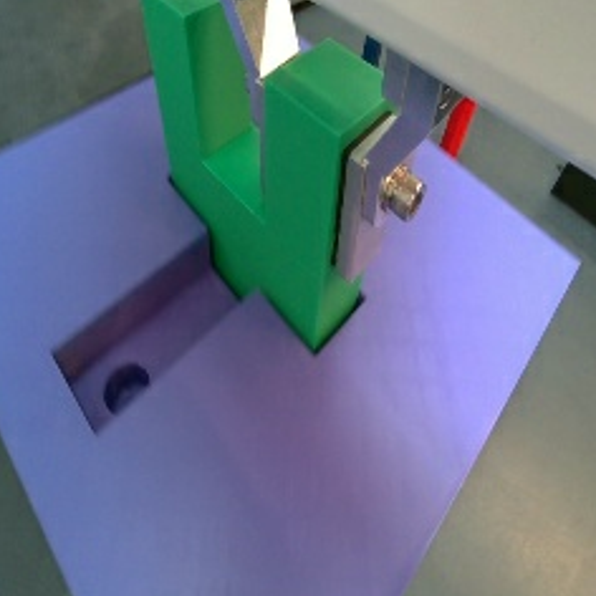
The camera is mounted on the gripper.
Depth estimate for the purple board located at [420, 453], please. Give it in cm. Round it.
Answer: 15 cm.
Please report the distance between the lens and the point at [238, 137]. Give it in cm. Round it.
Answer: 18 cm.
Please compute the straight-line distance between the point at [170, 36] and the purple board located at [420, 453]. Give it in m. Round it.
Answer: 0.15 m.
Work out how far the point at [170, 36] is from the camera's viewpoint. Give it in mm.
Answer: 146 mm.
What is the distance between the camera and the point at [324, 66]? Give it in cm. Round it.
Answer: 12 cm.
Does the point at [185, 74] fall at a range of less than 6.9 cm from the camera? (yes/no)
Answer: No.
